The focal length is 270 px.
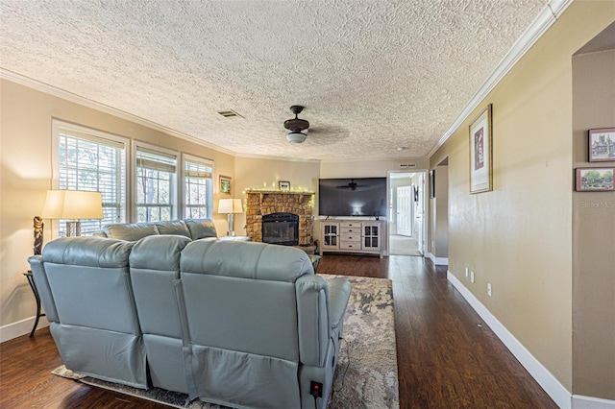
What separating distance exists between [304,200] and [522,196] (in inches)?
197

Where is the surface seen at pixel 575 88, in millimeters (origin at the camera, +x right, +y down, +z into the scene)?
(1507, -652, 1511)

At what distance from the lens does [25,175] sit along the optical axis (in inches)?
103

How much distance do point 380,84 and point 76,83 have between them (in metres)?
3.06

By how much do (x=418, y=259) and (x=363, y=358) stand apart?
173 inches

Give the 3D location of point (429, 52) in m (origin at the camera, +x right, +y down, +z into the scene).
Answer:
(0.95, -1.19, 2.09)

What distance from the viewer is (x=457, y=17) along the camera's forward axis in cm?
169

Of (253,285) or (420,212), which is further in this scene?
(420,212)

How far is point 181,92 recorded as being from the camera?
291cm

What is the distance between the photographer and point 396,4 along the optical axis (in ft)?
5.22

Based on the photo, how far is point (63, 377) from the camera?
1909 mm

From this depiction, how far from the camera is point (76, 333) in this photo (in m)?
1.73

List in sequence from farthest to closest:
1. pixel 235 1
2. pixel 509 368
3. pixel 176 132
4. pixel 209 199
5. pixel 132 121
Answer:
pixel 209 199, pixel 176 132, pixel 132 121, pixel 509 368, pixel 235 1

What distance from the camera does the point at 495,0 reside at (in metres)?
1.55

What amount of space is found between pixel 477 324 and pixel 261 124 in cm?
366

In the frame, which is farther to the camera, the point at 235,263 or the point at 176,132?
the point at 176,132

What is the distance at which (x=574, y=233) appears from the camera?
151 cm

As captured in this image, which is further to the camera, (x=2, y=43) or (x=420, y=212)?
(x=420, y=212)

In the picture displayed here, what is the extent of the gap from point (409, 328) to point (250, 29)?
2.93m

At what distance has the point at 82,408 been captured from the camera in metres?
1.60

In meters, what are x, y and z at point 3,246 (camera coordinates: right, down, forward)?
(-2.81, 0.39, 2.47)

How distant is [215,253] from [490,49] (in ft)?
8.10

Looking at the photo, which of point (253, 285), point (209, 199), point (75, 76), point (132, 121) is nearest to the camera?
point (253, 285)
